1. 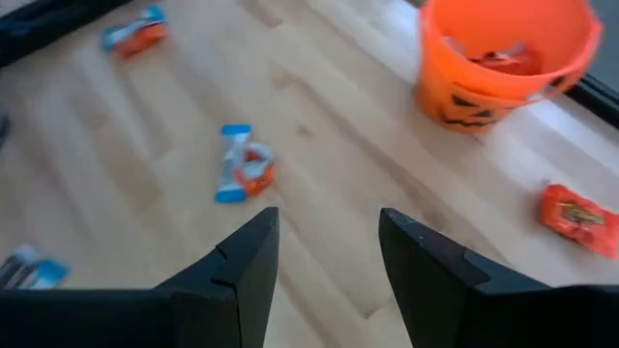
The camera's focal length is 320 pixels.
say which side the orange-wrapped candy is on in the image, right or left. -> Right
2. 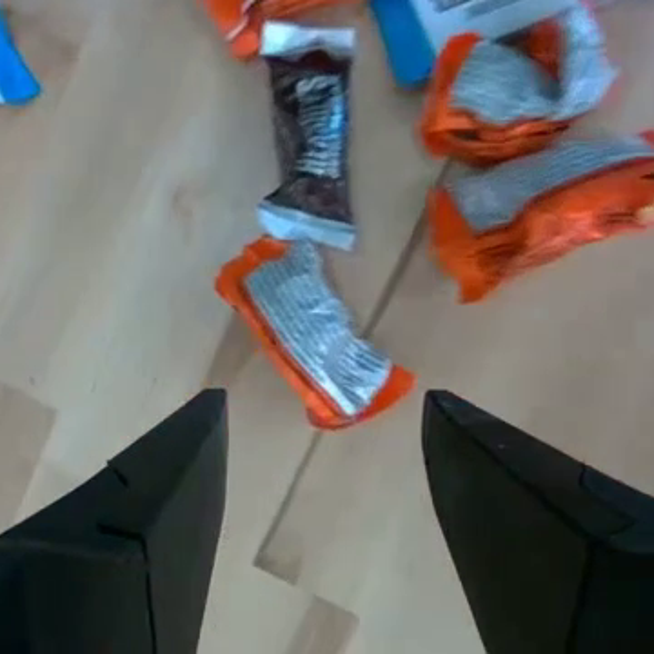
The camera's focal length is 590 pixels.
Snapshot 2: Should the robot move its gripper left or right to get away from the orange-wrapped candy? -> Left
